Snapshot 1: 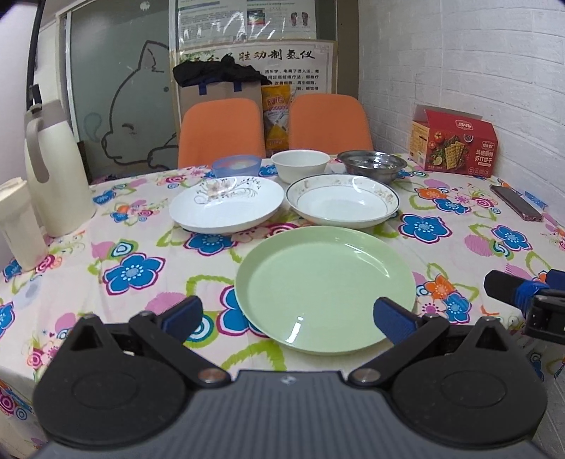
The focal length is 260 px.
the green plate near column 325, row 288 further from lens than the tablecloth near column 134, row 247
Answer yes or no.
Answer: no
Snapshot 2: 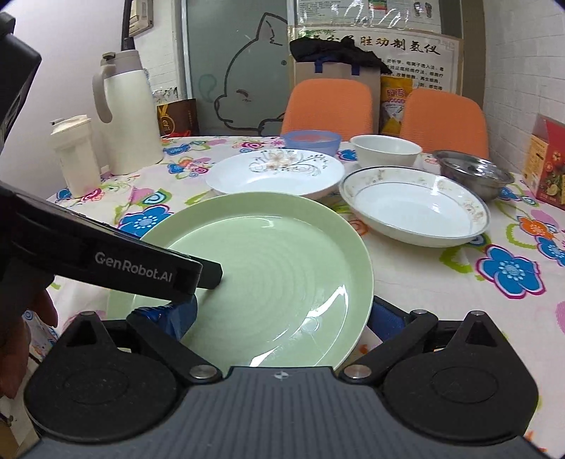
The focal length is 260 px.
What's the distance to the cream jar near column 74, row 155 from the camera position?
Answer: 342 millimeters
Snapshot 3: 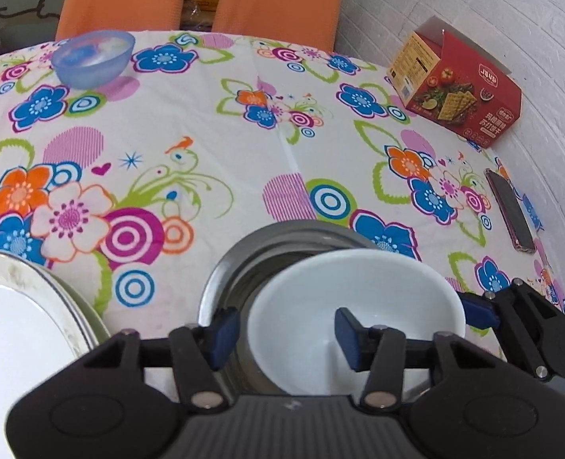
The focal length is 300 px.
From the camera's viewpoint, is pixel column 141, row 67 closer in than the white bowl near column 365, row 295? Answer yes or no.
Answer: no
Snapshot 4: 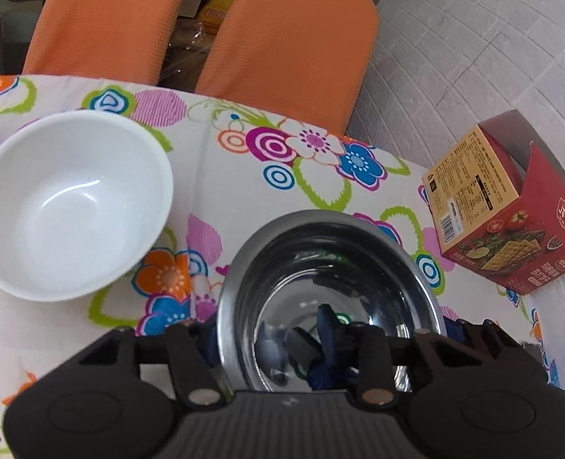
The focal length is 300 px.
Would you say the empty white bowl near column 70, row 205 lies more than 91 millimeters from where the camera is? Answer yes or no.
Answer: yes
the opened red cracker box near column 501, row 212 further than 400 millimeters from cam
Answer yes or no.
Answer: no
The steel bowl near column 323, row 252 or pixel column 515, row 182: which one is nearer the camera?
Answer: the steel bowl near column 323, row 252
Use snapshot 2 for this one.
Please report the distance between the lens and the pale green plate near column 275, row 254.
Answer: 171 millimeters
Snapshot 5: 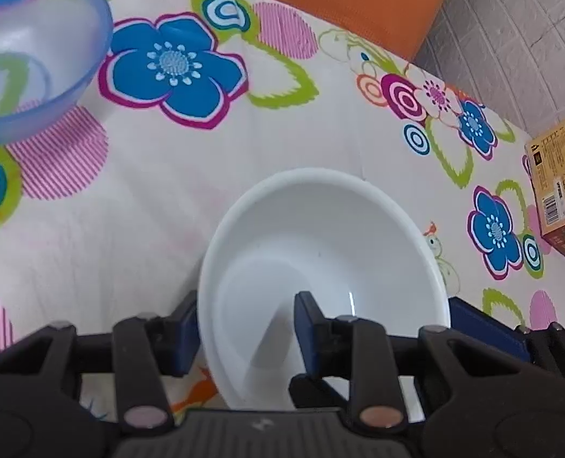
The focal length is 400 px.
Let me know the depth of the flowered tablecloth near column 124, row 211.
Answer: 165 millimeters
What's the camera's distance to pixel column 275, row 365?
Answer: 162 millimeters
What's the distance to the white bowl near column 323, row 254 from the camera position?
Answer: 181 millimeters
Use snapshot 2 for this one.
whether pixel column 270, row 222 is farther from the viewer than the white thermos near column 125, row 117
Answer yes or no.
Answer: no
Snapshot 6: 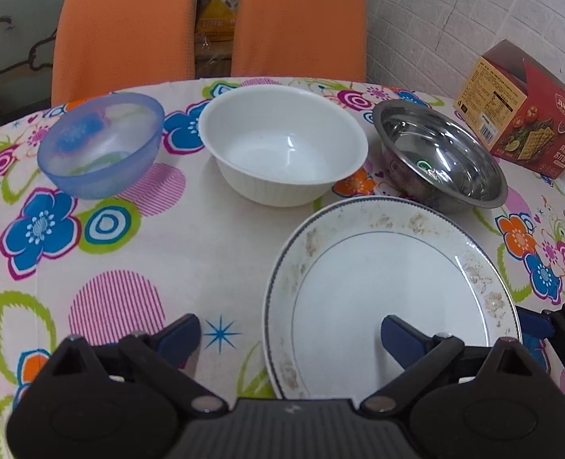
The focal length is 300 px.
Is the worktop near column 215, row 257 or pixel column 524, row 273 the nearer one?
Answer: the worktop near column 215, row 257
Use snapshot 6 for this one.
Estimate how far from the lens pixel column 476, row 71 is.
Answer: 335 millimeters
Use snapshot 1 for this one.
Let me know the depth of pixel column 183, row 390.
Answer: 50 millimeters
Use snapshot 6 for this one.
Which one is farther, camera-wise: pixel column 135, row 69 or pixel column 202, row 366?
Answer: pixel column 135, row 69
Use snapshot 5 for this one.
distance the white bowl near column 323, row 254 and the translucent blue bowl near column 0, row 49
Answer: 194 millimeters
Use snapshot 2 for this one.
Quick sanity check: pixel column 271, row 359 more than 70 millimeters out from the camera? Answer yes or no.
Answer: yes
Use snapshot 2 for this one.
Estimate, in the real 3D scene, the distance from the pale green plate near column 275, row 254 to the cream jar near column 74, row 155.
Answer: 429 millimeters
